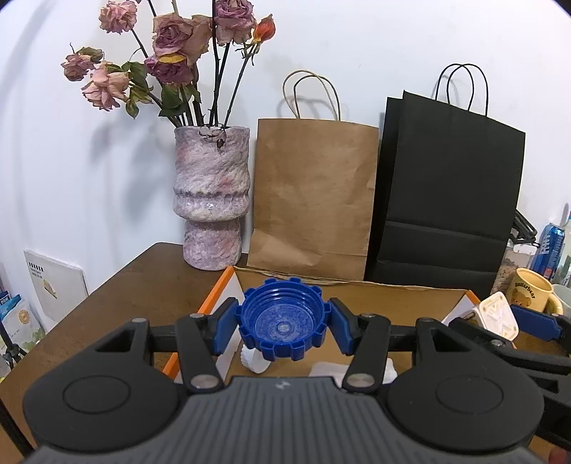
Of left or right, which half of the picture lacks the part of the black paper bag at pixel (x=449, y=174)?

left

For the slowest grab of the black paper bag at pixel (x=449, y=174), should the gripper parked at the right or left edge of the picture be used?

left

